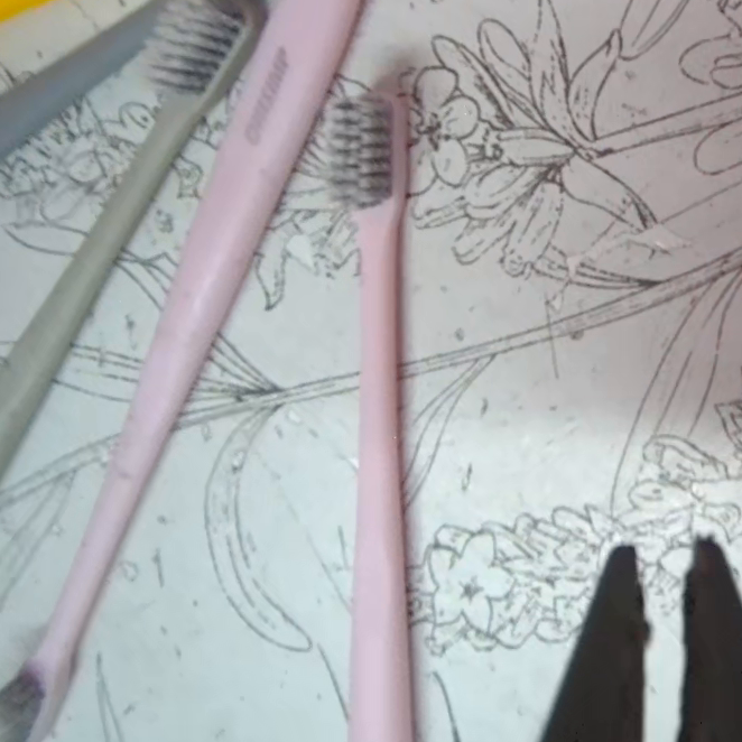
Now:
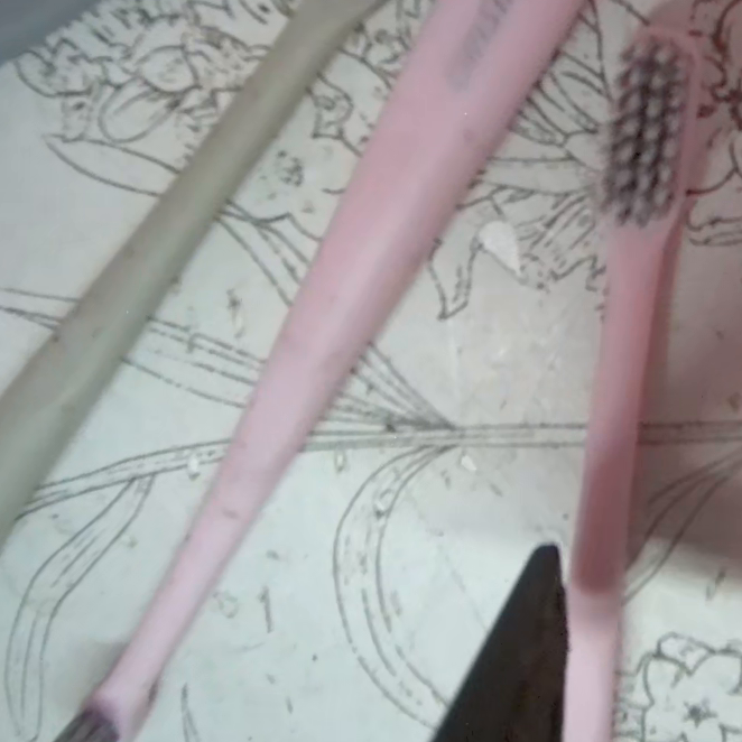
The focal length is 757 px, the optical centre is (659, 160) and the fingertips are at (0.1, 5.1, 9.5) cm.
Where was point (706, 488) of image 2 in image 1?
[450, 403]
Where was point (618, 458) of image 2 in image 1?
[381, 384]
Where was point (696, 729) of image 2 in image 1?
[470, 604]
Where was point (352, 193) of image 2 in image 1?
[197, 226]
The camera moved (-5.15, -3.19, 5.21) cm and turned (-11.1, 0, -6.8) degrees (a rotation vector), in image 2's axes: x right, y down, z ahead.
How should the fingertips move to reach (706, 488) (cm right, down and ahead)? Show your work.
In image 1: (450, 403)
Lens distortion: small
With the camera's turn undone = (450, 403) rotated by (11.1, 0, 6.8) degrees = (440, 224)
Disparity in x = 440 - 706 = -266 px
Pixels from centre = 440 - 659 = -219 px
Depth = (focal length * move right - pixels from centre * move ahead) / disparity = (757 * (-5.15) - (-219) * 5.21) / (-266) = (-3898.55 - (-1140.99)) / (-266) = -2757.56 / (-266) = 10.4 cm
Right of the camera ≈ 0.6 cm
Down from the camera ≈ 4.2 cm
From the fingertips = (right, down, depth) - fingertips = (0.6, 4.2, 10.4) - (0.1, 5.1, 9.5) = (0.5, -0.9, 0.9) cm
Would closing now pinch that exact spot? maybe
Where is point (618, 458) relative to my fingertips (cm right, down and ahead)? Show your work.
In image 1: (381, 384)
Lens distortion: small
With the camera's turn undone = (381, 384) rotated by (11.1, 0, 6.8) degrees = (375, 199)
Disparity in y = 199 - 458 = -259 px
Pixels from centre = 199 - 160 = 39 px
Depth = (focal length * move down - pixels from centre * move ahead) / disparity = (757 * (-3.19) - 39 * 5.21) / (-259) = (-2414.83 - 203.19) / (-259) = -2618.02 / (-259) = 10.1 cm
Right of the camera ≈ -0.5 cm
Down from the camera ≈ 3.7 cm
From the fingertips = (right, down, depth) - fingertips = (-0.5, 3.7, 10.1) - (0.1, 5.1, 9.5) = (-0.6, -1.4, 0.6) cm
Would closing now pinch that exact spot? maybe
